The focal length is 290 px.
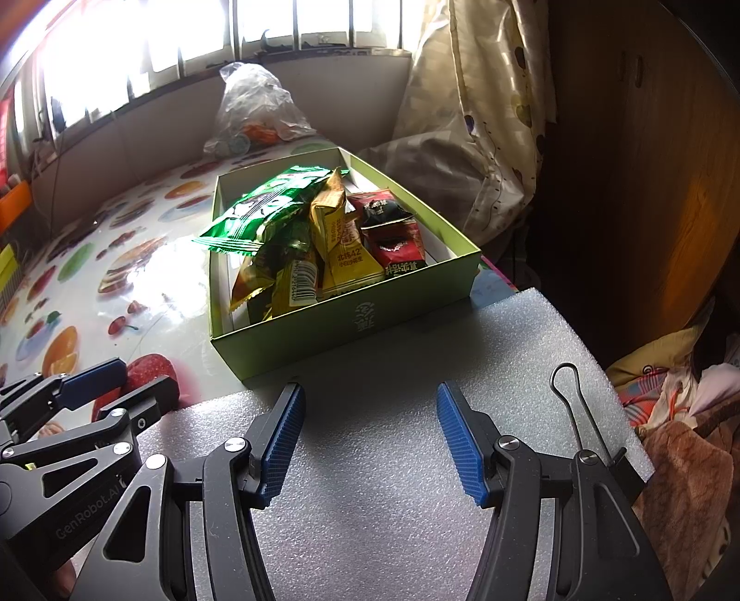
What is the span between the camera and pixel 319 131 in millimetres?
597

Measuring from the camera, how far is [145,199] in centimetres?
36.0

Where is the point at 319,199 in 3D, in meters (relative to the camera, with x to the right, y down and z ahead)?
(-0.032, -0.076, 0.177)

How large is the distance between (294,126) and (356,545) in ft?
1.830

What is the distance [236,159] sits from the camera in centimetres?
43.7

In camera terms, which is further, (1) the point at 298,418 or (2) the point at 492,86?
(2) the point at 492,86

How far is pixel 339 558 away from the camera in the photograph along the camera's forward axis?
3.08 inches

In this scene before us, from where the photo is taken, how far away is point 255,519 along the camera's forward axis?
0.286 ft

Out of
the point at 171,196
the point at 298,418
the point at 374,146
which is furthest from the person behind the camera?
the point at 374,146

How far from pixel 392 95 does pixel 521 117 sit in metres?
0.349

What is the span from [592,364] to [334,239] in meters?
0.173

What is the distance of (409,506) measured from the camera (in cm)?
9.3

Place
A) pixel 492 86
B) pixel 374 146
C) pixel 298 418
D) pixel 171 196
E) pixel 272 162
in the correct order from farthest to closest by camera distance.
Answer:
pixel 374 146, pixel 492 86, pixel 171 196, pixel 272 162, pixel 298 418

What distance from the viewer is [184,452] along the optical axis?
0.105 m

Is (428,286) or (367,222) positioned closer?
(428,286)

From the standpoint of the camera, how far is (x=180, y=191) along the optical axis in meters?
0.352

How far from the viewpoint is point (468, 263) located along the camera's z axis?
14.9 centimetres

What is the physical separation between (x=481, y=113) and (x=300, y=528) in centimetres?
65.7

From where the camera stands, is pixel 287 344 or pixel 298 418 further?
pixel 287 344

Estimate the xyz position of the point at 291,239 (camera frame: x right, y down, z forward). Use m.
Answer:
(-0.047, -0.046, 0.167)

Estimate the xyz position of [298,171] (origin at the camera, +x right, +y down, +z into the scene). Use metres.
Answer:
(-0.056, -0.114, 0.201)

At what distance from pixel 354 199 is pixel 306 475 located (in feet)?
0.577

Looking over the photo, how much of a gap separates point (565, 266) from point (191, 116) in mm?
1064
